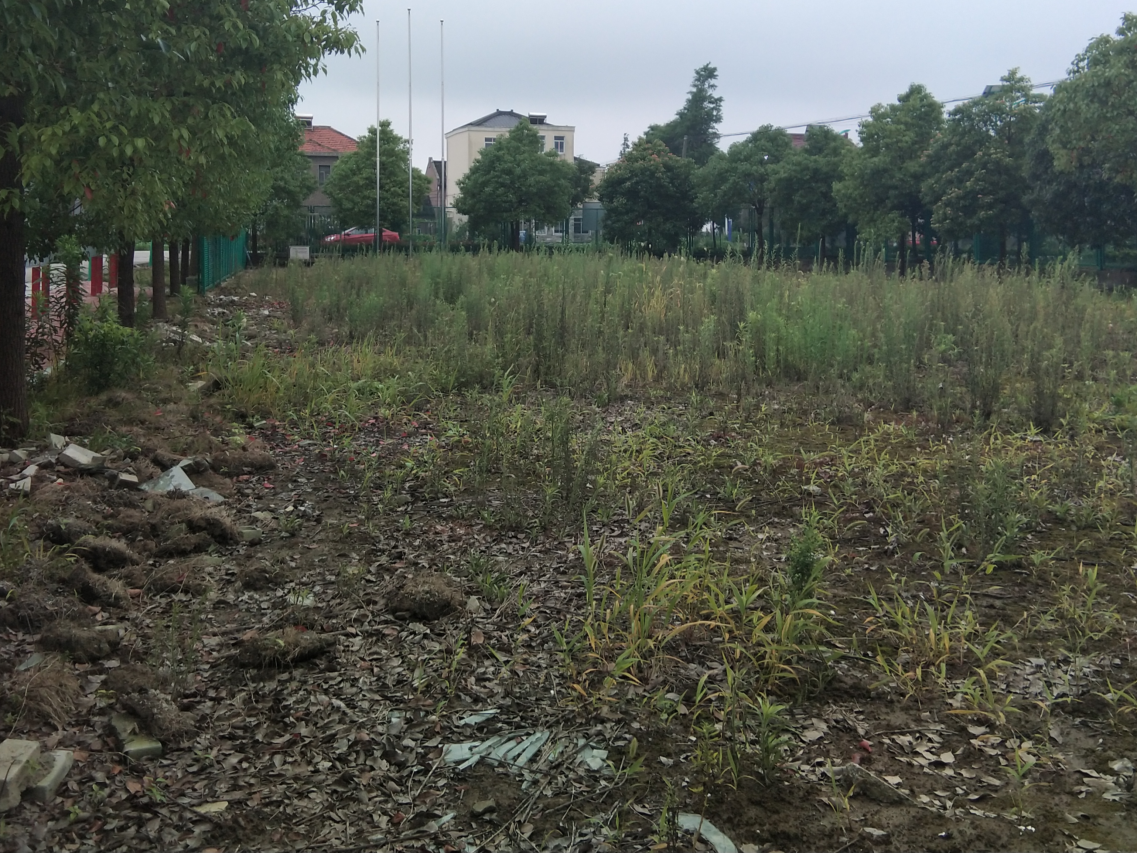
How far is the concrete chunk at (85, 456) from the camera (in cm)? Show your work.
Edge pixels: (60, 451), (103, 466)
True size ≈ 25.6 cm
Size in the image = √((103 - 60)² + (466 - 451)²) = 46 px
Focal length ≈ 1370 px
Depth = focal length · true size / size in the image = 1370 · 25.6 / 46 = 762.4 cm
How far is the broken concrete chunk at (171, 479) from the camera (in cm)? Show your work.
Edge pixels: (144, 491), (183, 469)
True size ≈ 23.1 cm
Size in the image = √((183 - 144)² + (491 - 469)²) = 45 px
Depth = focal length · true size / size in the image = 1370 · 23.1 / 45 = 703.3 cm
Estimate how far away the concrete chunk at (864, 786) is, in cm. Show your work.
Edge pixels: (829, 768), (911, 801)
True size ≈ 23.6 cm
Size in the image = √((911 - 829)² + (801 - 768)²) = 88 px
Depth = focal length · true size / size in the image = 1370 · 23.6 / 88 = 367.4 cm
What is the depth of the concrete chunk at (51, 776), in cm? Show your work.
Edge pixels: (63, 749), (38, 802)
True size ≈ 15.9 cm
Size in the image = √((63 - 38)² + (802 - 749)²) = 59 px
Depth = focal length · true size / size in the image = 1370 · 15.9 / 59 = 369.2 cm
